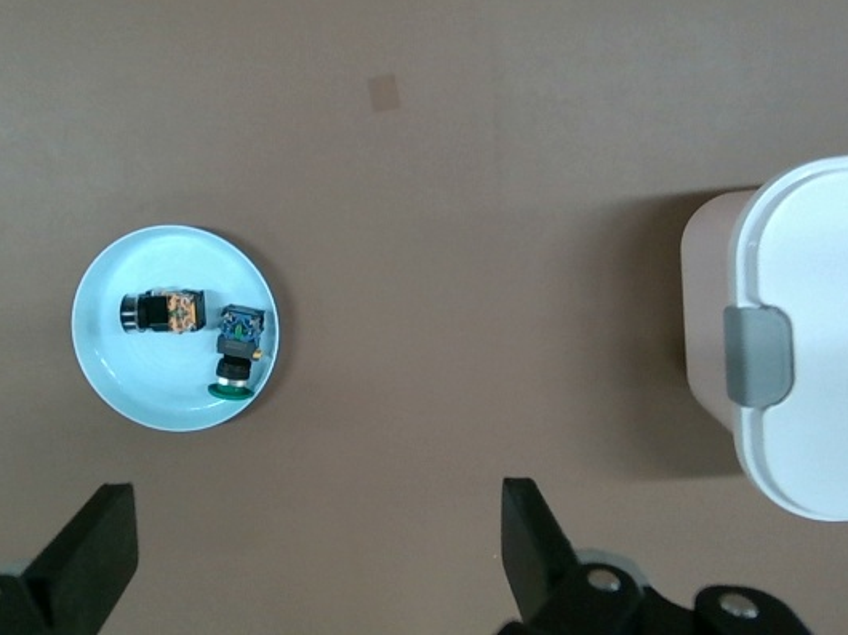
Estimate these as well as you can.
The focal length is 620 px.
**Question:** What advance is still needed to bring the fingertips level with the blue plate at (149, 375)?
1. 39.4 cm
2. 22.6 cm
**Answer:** 1

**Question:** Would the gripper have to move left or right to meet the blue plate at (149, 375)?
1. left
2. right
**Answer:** 1

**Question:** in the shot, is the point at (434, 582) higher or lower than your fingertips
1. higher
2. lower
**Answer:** 2

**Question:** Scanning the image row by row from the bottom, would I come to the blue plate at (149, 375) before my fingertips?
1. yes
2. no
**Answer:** 2

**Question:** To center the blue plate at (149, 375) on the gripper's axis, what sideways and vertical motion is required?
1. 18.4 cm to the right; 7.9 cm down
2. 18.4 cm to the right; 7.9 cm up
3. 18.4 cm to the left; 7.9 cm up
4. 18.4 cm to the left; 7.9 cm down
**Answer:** 4

